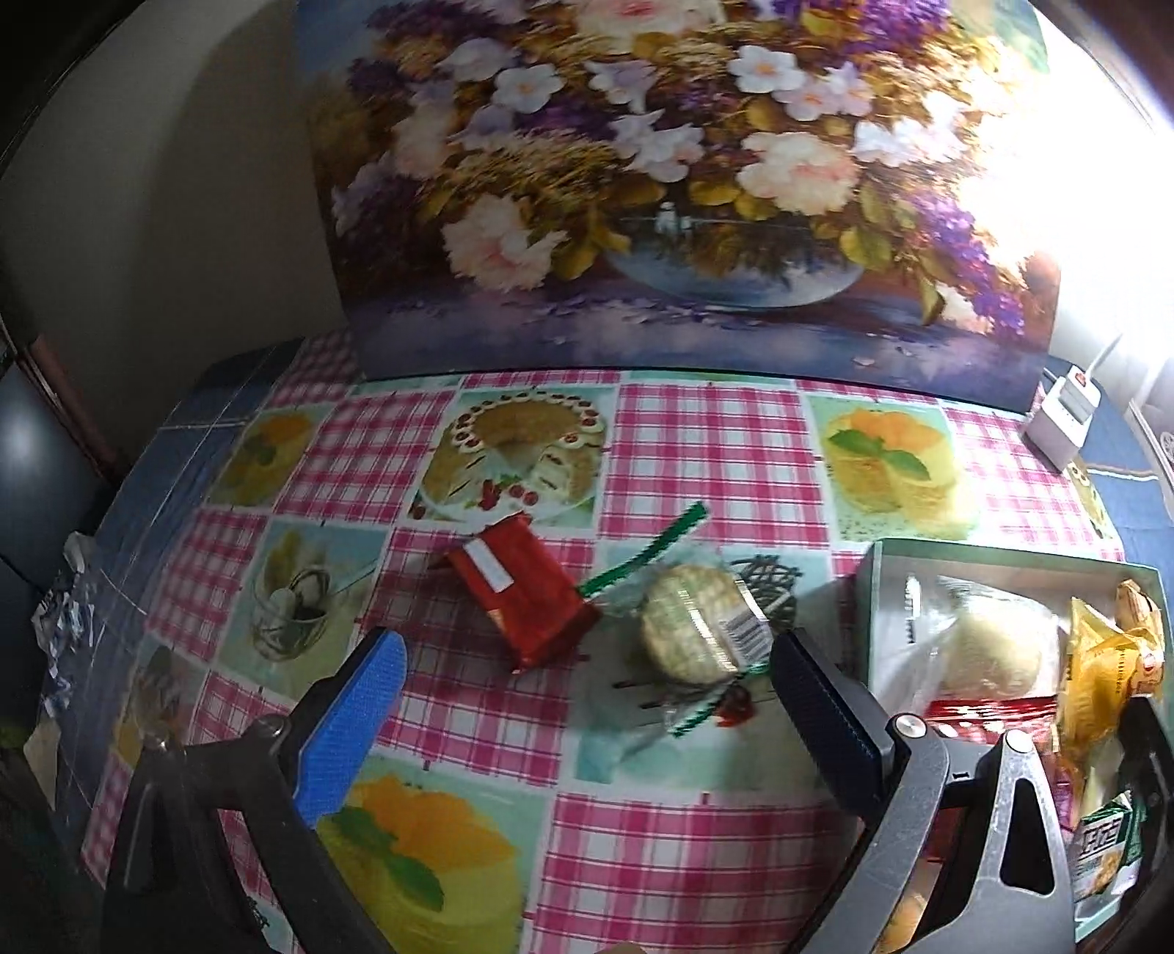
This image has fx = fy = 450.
the red packet at (511,574)_width:
39 millimeters
spatial distance the red packet at (511,574) to the flower painting at (544,183):
243 millimeters
length of the red packet at (511,574):
70 millimeters
